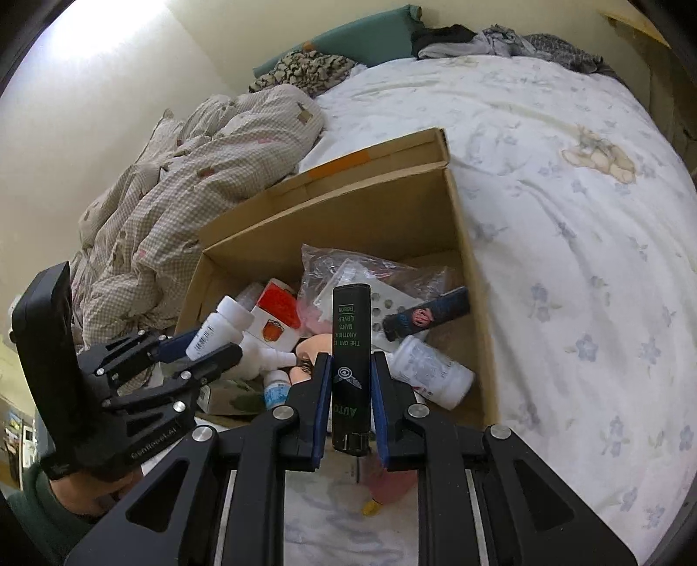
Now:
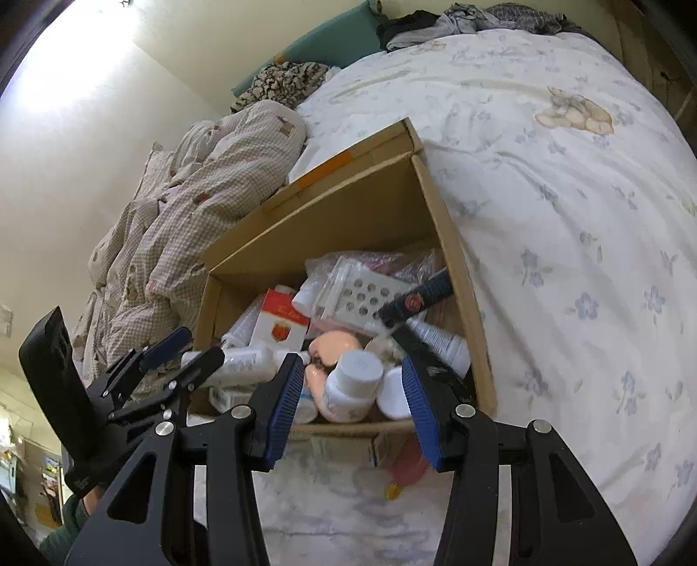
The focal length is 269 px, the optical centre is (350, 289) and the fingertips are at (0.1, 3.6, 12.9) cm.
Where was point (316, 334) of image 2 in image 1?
[307, 335]
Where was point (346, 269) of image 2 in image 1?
[352, 273]
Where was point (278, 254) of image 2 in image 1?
[279, 245]
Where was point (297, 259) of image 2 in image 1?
[297, 253]
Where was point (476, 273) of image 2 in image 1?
[486, 298]
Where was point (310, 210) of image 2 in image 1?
[322, 205]
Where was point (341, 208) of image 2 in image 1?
[358, 208]
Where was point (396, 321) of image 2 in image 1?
[399, 335]
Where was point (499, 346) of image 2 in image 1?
[500, 376]
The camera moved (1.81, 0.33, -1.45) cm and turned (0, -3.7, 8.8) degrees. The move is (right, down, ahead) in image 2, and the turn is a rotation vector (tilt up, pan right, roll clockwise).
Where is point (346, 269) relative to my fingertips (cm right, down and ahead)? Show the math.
Match in image 1: (352, 273)
Lens distortion: small
With the camera's turn undone = (352, 273) rotated by (0, 3.7, -8.8) degrees = (367, 272)
Shift in x = 367 - 346 = 21 px
Pixels from centre = 367 - 350 = 17 px
Depth = (focal length * move right - pixels from centre * move ahead) / shift = (269 * 1.81 - 17 * (-1.45)) / 21 = (486.89 - (-24.65)) / 21 = 511.54 / 21 = 24.4 cm
Right of the camera = (x - centre x) * depth / focal length = (346 - 350) * 24.4 / 269 = -0.4 cm
Down from the camera = (y - centre y) * depth / focal length = (269 - 289) * 24.4 / 269 = -1.8 cm
From the fingertips = (right, down, depth) - fingertips = (-0.4, -1.8, 24.4) - (0.1, 3.6, 12.9) = (-0.5, -5.4, 11.5) cm
Would the fingertips close on that exact spot? no
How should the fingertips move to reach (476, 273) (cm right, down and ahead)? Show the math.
Match in image 1: (486, 298)
Lens distortion: too large to triangulate
Estimated depth ≈ 21.6 cm
Right of the camera ≈ 11.0 cm
Down from the camera ≈ -1.5 cm
From the fingertips = (right, down, depth) - fingertips = (11.0, -1.5, 21.6) - (0.1, 3.6, 12.9) = (10.9, -5.1, 8.7) cm
Would the fingertips close on that exact spot? no
